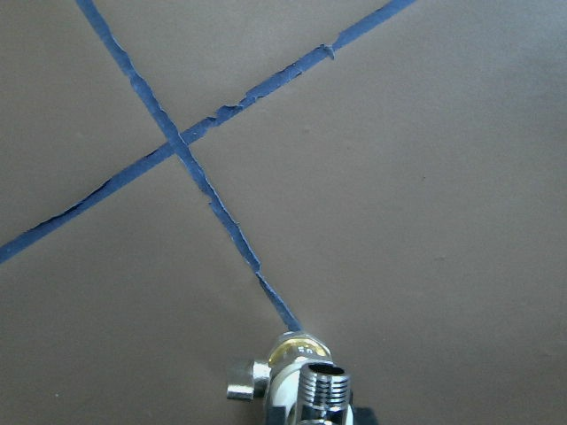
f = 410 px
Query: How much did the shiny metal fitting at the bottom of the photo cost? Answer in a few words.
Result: Can't tell from the photo
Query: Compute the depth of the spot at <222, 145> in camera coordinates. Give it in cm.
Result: 28.8 cm
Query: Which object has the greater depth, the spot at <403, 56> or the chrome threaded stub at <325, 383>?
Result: the spot at <403, 56>
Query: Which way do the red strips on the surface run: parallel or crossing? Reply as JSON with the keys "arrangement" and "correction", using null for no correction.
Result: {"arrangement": "crossing", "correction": "The strips are blue, not red."}
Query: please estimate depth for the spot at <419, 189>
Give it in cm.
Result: 28.4 cm
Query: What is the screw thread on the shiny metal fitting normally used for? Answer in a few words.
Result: Screwing onto another part
